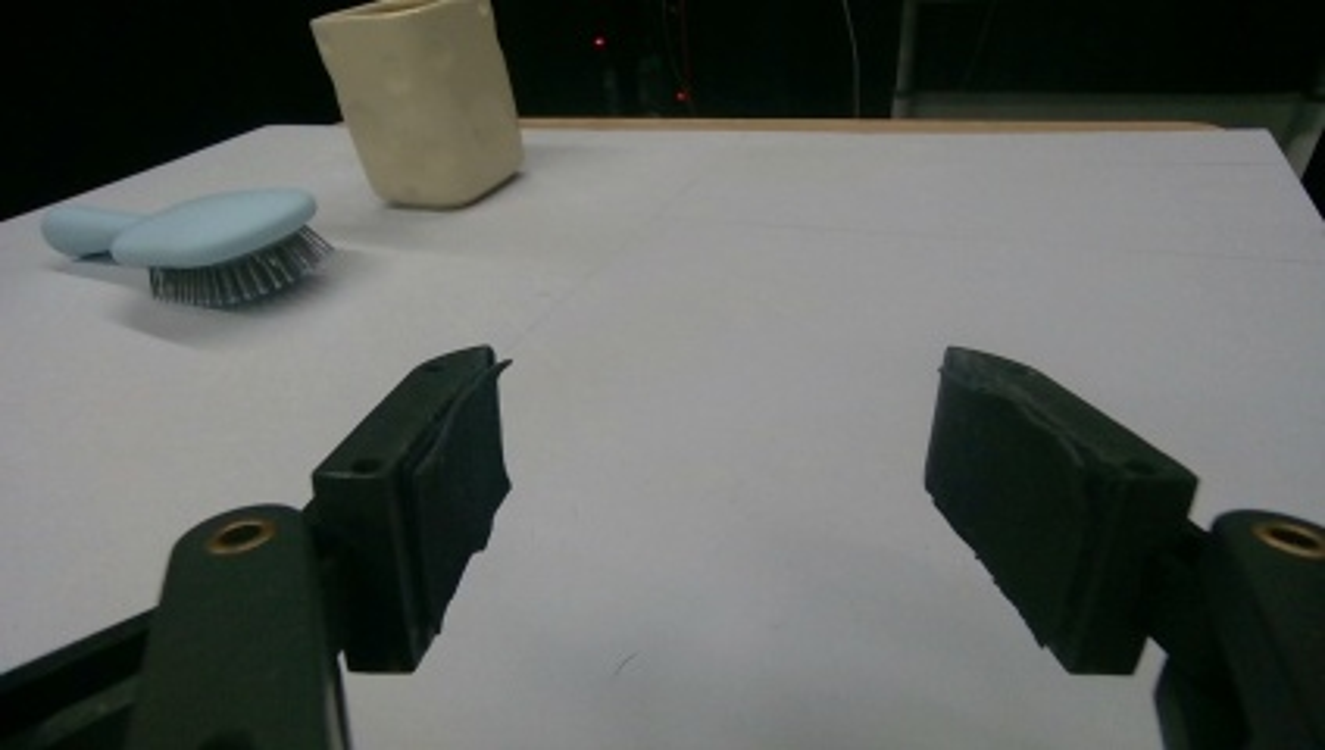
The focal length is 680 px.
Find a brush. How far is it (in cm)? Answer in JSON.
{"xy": [223, 248], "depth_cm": 29.3}
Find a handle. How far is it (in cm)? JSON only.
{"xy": [79, 226], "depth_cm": 38.9}
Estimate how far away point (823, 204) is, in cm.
34.5
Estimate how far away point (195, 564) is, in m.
0.062
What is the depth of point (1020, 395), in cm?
8.3
